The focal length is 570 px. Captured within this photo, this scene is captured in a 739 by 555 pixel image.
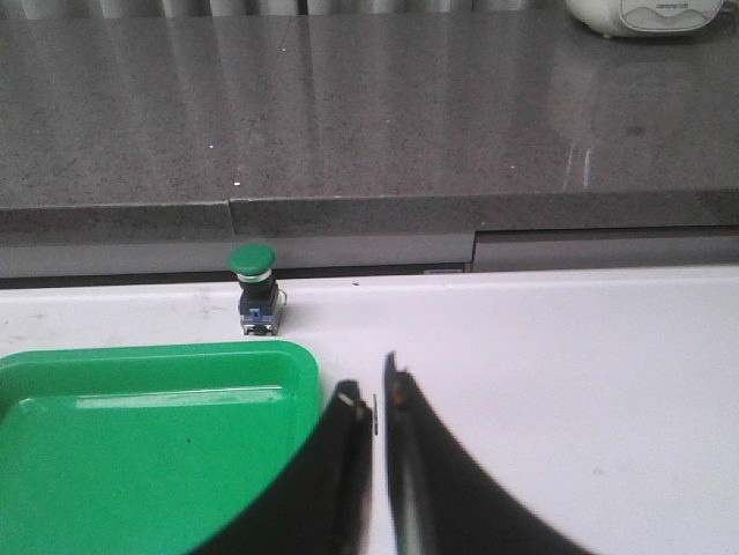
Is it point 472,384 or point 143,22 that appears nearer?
point 472,384

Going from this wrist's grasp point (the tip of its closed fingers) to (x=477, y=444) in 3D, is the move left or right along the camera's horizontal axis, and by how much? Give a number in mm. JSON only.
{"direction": "right", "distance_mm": 77}

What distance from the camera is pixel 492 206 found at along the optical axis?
51.2cm

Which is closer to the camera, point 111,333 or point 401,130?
point 111,333

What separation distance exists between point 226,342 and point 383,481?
0.36 m

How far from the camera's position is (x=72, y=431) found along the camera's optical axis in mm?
423

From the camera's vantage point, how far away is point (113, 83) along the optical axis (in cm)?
73.2

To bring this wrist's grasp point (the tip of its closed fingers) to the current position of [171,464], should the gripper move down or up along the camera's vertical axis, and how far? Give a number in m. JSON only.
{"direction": "down", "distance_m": 0.108}

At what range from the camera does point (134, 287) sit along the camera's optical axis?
560 mm

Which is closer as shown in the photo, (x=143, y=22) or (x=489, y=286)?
(x=489, y=286)

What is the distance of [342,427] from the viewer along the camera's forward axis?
90 millimetres

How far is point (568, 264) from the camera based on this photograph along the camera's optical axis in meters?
0.57

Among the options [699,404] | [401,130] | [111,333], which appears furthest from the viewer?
[401,130]

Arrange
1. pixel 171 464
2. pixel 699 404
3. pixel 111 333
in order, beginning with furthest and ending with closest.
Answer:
pixel 111 333 → pixel 699 404 → pixel 171 464

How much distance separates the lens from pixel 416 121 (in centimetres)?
63.1

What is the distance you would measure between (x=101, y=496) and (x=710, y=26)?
1.03m

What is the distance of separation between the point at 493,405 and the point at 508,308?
0.12 meters

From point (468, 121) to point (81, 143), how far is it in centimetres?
41.2

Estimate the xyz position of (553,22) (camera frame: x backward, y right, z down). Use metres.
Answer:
(-0.923, 0.302, -0.388)

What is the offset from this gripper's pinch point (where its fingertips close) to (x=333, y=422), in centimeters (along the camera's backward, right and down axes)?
(2.4, -0.8, -0.6)

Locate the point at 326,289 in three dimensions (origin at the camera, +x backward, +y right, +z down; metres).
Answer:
(-0.551, -0.039, 0.025)

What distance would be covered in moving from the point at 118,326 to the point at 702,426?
19.00 inches

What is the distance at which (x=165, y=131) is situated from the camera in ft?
2.03

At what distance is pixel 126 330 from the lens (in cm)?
51.2

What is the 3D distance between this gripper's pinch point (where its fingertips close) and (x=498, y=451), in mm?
318

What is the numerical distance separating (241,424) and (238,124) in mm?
347

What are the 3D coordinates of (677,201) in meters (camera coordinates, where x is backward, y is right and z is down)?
(-0.513, 0.278, -0.056)
